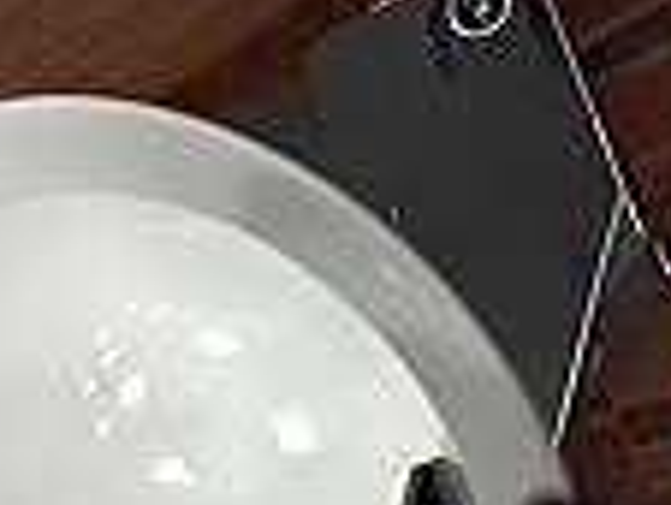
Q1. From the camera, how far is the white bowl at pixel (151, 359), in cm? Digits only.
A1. 18.0

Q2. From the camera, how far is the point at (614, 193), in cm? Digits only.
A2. 36.4

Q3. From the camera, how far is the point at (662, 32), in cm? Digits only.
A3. 59.7

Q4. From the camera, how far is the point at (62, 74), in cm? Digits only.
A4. 107.6

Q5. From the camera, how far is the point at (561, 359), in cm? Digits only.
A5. 36.3

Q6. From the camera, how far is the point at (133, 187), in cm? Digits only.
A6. 15.5

